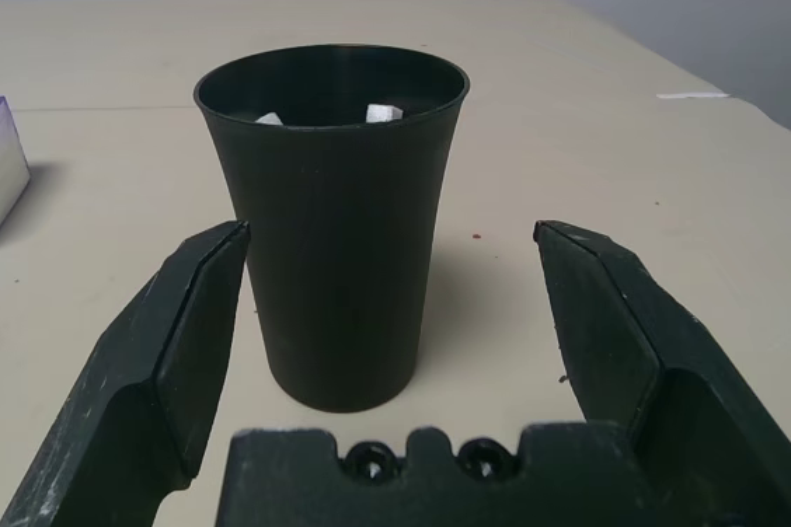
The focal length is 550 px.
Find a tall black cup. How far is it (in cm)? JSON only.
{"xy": [337, 191], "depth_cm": 15.8}
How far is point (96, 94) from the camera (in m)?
0.559
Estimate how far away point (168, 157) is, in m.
0.423
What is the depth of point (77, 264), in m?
0.302
